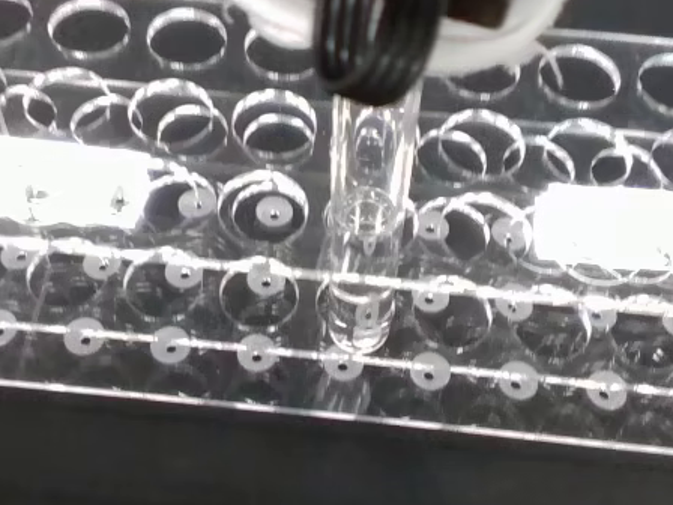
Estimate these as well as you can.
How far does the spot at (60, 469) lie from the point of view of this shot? It's about 23.0 centimeters away.
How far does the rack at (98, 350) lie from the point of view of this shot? It's about 24.7 centimeters away.
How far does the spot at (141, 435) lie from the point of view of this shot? It's about 23.8 centimeters away.
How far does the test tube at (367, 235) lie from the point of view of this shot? It's about 20.1 centimeters away.
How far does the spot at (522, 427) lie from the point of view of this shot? It's about 24.9 centimeters away.
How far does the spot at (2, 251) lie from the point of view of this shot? It's about 25.3 centimeters away.
